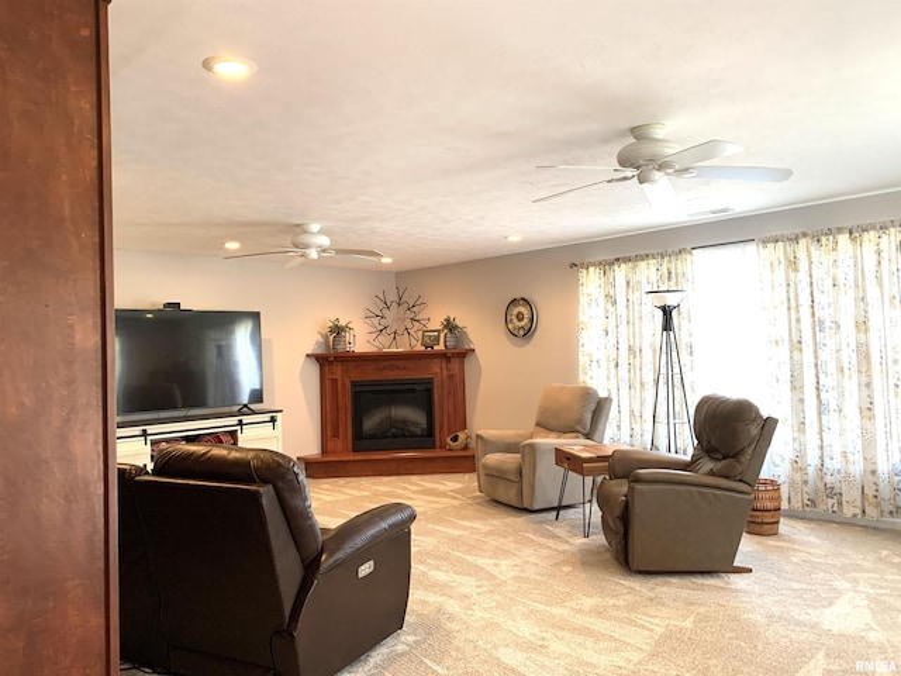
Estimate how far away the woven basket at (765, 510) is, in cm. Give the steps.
Edge pixels: (768, 478), (761, 535)
Actual span ≈ 40.4 cm
Apparent span = sqrt((768 - 761)^2 + (535 - 478)^2) = 57 px
Focal length ≈ 650 px
Depth = focal length * actual span / apparent span = 650 * 40.4 / 57 = 460.7 cm
